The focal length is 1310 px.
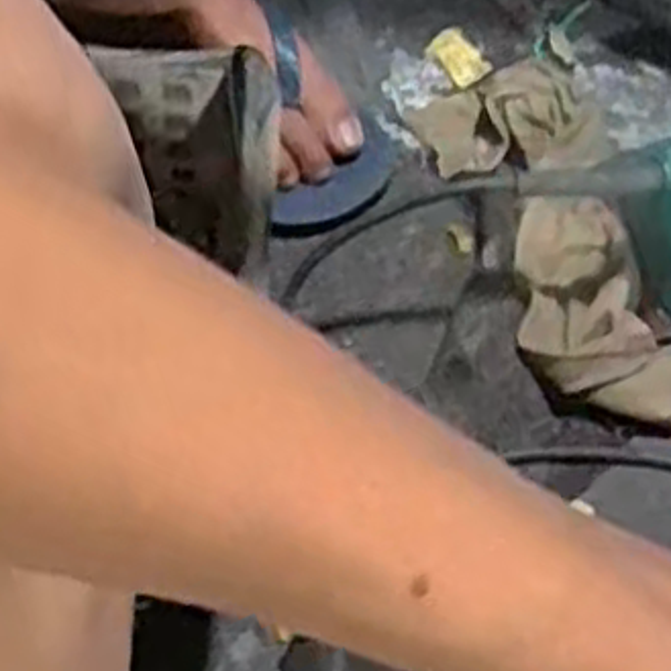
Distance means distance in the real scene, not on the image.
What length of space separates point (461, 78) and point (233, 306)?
591 mm

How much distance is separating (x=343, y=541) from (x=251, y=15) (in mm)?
558

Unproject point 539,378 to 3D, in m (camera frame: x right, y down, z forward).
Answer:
(0.107, 0.023, 0.686)

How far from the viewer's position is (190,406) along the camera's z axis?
0.701 feet

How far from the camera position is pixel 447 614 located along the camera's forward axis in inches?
9.07

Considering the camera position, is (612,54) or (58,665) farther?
(612,54)

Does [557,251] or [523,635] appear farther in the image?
[557,251]

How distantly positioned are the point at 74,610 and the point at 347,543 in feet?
0.61

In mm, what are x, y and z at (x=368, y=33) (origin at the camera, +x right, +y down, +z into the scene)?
(20, -182, 792)

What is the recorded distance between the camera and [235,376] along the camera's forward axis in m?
0.22

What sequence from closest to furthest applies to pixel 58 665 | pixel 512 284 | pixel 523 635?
pixel 523 635 → pixel 58 665 → pixel 512 284

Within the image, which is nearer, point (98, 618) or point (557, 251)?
point (98, 618)

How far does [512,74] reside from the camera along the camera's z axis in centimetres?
75.5

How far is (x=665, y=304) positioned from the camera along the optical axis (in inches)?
27.55

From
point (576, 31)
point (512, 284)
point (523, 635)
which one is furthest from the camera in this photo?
point (576, 31)

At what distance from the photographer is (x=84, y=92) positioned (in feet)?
0.95

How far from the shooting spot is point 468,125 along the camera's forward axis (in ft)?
2.55

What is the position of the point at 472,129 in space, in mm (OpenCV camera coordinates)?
(81, -122, 777)

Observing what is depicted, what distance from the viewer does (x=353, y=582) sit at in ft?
0.74

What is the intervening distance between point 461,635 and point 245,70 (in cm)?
42.1

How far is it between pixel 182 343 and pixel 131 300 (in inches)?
0.43

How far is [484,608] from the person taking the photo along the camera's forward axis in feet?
0.76

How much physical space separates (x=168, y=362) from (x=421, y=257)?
54.0cm
